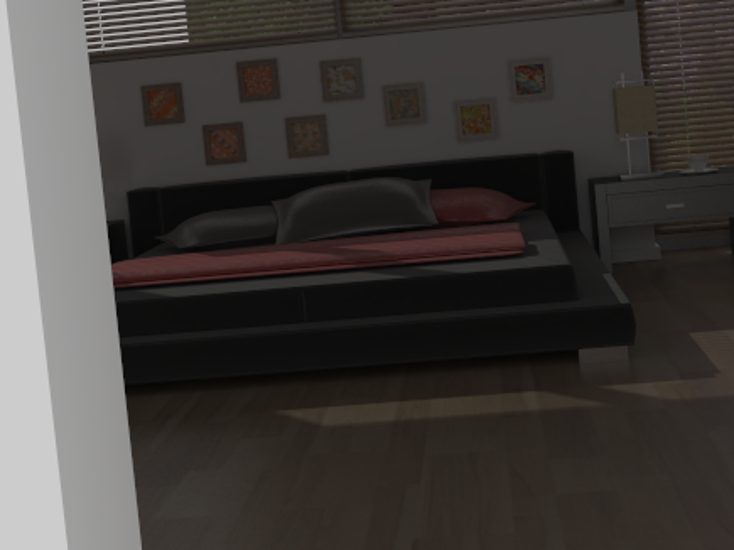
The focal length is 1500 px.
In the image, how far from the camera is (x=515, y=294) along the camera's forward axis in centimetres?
502

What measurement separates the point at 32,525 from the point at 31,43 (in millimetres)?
336

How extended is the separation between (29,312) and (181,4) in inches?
264

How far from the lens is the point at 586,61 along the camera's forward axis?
23.5 feet

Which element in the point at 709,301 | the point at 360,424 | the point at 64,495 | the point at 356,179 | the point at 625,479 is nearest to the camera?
the point at 64,495

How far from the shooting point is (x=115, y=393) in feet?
3.94

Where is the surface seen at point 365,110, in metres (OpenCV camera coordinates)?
(-0.01, -0.80, 7.26)

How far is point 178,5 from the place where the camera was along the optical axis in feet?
24.7

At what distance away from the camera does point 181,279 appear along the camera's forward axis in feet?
17.8

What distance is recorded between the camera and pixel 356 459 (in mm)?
3916

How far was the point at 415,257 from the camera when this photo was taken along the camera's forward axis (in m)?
5.38

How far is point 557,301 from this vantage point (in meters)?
5.01

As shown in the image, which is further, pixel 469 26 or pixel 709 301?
pixel 469 26

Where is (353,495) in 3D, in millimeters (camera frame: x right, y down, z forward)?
(-32, 522, 3581)

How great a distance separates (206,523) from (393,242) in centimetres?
244

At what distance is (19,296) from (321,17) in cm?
661

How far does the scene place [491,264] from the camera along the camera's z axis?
205 inches

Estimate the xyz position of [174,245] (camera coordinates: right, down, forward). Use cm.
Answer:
(-85, -13, 660)

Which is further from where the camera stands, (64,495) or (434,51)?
(434,51)

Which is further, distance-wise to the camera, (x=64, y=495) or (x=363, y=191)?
(x=363, y=191)

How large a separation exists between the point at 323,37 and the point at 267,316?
9.03ft

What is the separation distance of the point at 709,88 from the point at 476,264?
8.99 feet

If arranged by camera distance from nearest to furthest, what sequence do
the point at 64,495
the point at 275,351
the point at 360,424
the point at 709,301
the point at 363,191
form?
the point at 64,495 → the point at 360,424 → the point at 275,351 → the point at 709,301 → the point at 363,191
